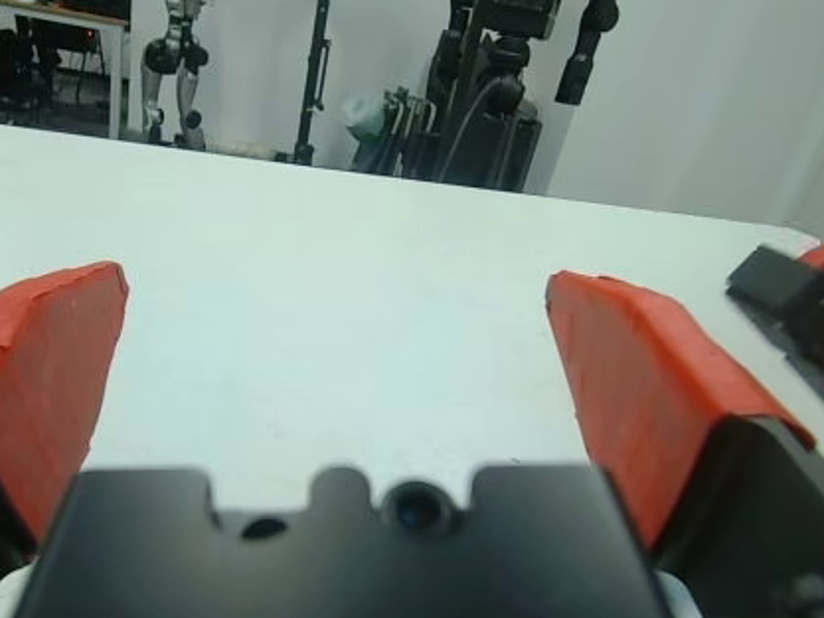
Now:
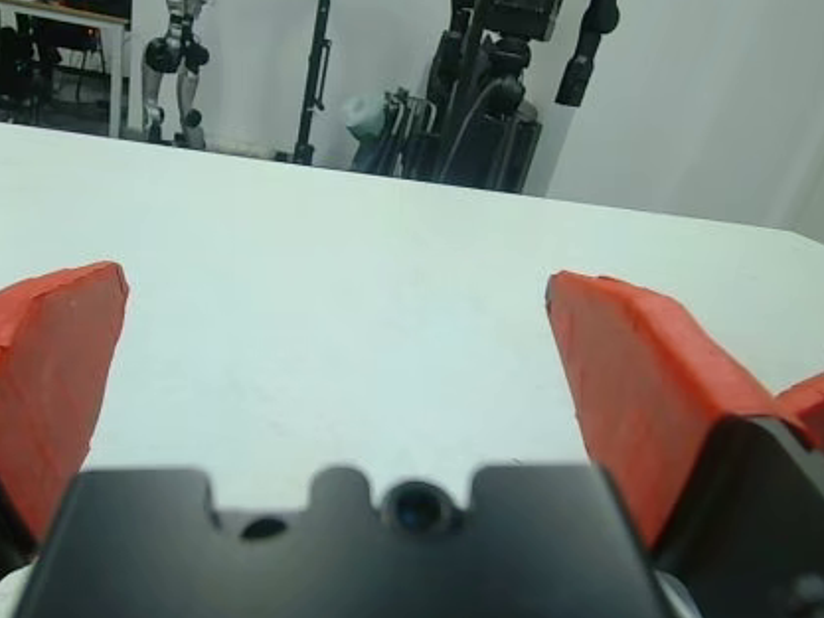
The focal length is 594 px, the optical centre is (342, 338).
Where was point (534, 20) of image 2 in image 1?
[533, 19]
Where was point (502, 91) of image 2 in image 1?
[502, 90]
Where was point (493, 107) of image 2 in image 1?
[492, 106]
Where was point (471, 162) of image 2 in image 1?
[471, 162]
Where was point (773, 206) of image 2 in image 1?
[774, 203]
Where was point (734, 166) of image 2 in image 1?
[734, 164]
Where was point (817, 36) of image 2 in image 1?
[816, 33]
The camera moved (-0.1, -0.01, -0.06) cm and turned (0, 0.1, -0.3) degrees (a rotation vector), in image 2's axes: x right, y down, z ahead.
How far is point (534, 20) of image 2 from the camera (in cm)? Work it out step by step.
In image 1: (533, 19)
Lens distortion: small
Without the rotation = (533, 19) rotated by (0, -0.1, 0.3) degrees = (534, 20)
Disparity in x = 534 - 534 = 0 px, too small to triangulate
Depth by eye: about 116.9 cm
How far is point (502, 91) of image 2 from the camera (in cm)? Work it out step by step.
In image 1: (502, 90)
Lens distortion: small
Without the rotation = (502, 90) rotated by (0, -0.1, 0.3) degrees = (502, 91)
Disparity in x = 502 - 502 = 0 px, too small to triangulate
Depth by eye: about 127.0 cm
